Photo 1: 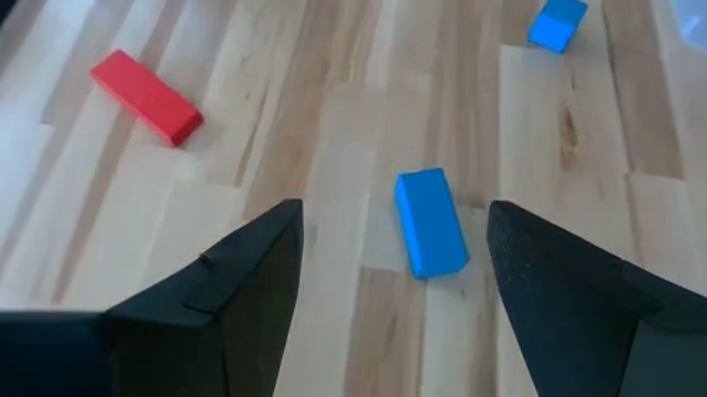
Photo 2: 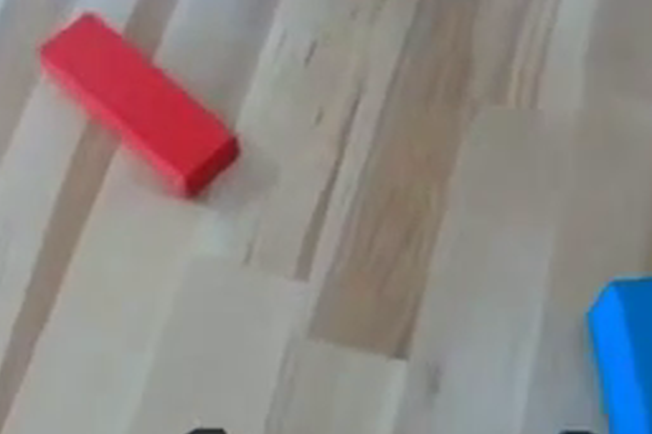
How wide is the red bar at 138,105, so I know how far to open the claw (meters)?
about 0.034 m

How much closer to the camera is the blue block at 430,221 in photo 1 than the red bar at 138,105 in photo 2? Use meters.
0.046 m

